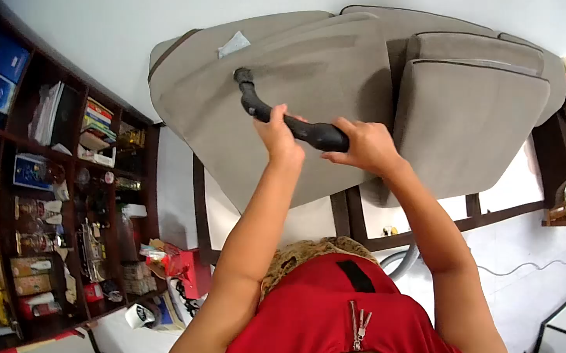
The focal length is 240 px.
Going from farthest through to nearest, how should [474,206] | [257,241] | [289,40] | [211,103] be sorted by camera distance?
[474,206]
[211,103]
[289,40]
[257,241]

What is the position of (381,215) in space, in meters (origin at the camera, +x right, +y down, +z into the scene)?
(0.497, 0.202, 1.135)

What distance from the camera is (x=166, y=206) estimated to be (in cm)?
162.6

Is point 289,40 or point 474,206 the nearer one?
point 289,40

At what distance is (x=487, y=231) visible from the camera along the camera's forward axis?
1179 mm

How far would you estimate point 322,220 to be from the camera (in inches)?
44.46

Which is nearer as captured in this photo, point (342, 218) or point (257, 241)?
point (257, 241)

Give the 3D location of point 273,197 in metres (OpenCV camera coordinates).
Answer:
(-0.016, 0.034, 0.392)

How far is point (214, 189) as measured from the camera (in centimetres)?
126.8

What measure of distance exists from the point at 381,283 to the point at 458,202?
108.2 centimetres

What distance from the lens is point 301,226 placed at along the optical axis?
3.623 feet

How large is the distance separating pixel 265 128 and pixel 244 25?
0.613 m

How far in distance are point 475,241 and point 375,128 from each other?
5.038 ft

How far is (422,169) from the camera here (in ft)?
2.747

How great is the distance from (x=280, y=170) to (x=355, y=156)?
0.129 m

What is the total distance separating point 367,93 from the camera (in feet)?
2.471

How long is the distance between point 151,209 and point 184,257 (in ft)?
1.674

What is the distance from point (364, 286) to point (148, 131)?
169.9 cm

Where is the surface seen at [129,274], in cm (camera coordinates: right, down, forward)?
(-94.3, 57.2, 112.7)

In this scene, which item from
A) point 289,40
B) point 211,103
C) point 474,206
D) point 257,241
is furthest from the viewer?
point 474,206

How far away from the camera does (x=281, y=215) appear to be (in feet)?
1.321

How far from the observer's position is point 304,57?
25.28 inches
